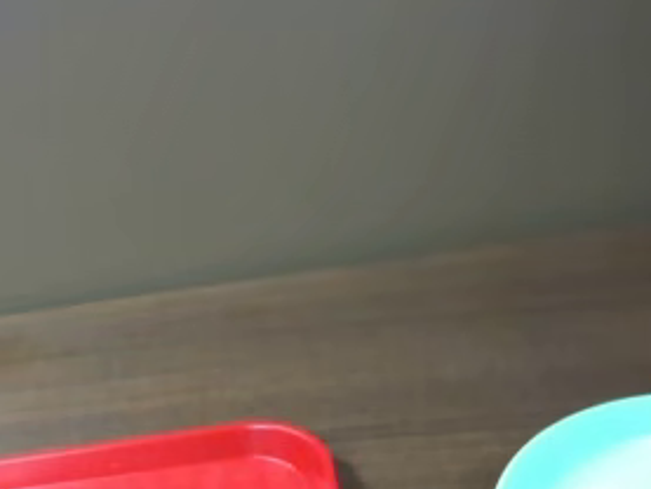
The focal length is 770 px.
### From the viewpoint of this shot, is the surface at (419, 403) under 12 inches away?
[A] Yes
[B] No
B

### How far back from the lens is the surface at (1, 349)?
[A] 14.4 inches
[B] 22.6 inches
B

### How far back from the lens is the surface at (527, 128)?
[A] 23.9 inches
[B] 15.7 inches
A

### The surface at (621, 57) or the surface at (421, 431), farther from camera?
[A] the surface at (621, 57)
[B] the surface at (421, 431)
A

### From the viewpoint of this shot, is the surface at (104, 205) under 20 inches away?
[A] No
[B] Yes
A

### Is the surface at (468, 403) at less than 25 inches from the camera?
[A] No
[B] Yes
B

